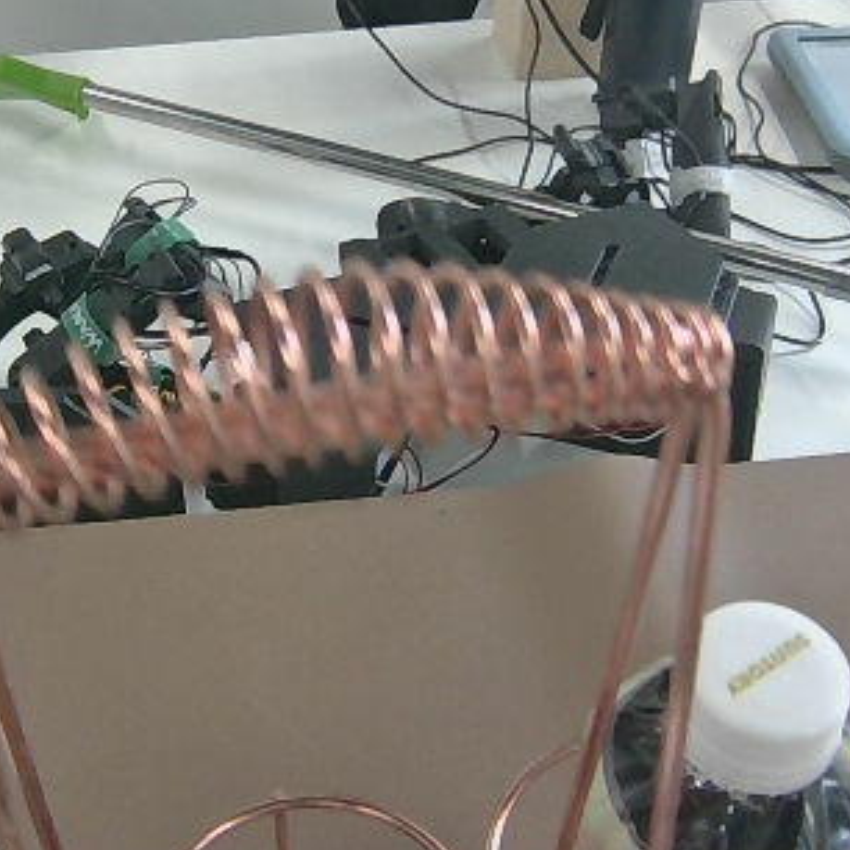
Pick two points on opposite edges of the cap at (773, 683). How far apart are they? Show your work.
Physical size ≈ 3.3 cm
Opposite edges: (759, 792), (784, 607)
Size in pixels = sqrt((784 - 759)^2 + (792 - 607)^2) = 187 px
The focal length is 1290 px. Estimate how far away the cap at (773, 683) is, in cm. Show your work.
Depth = focal length * physical size / size in pixels = 1290 * 3.3 / 187 = 22.8 cm
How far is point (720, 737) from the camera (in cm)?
22.8
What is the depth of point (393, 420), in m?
0.138
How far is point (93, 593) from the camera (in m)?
0.526
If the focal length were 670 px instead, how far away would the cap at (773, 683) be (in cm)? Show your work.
Depth = focal length * physical size / size in pixels = 670 * 3.3 / 187 = 11.8 cm
